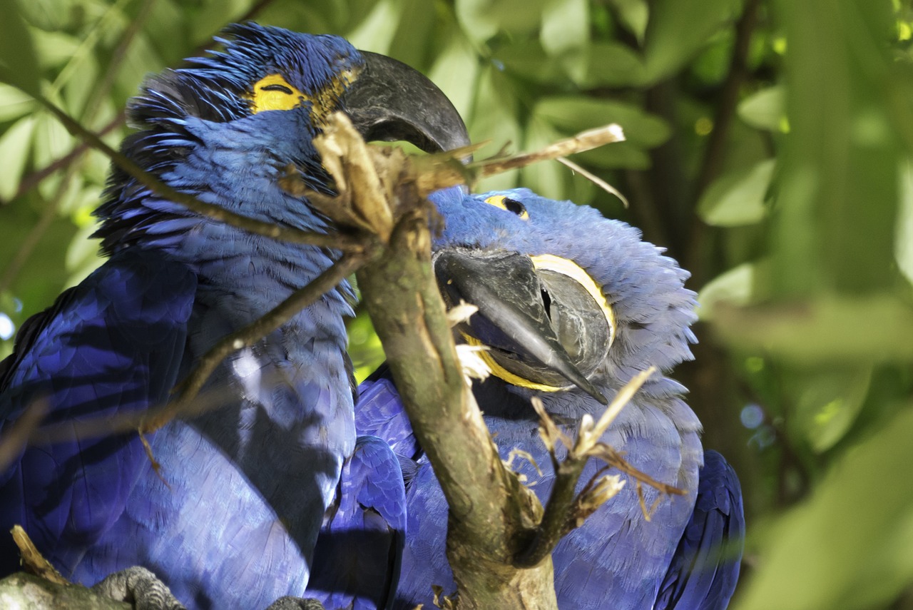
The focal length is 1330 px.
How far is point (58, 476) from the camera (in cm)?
74.8
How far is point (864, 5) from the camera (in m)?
0.50
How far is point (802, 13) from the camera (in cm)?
49.0
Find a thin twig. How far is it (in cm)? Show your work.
Pixel: (574, 469)
Edges: (528, 565), (651, 366)
Size in pixels = sqrt((651 - 528)^2 + (565 - 366)^2) = 234 px
Actual size: about 10.0 cm
Distance = focal length * actual size / size in pixels = 1330 * 10.0 / 234 = 56.8 cm
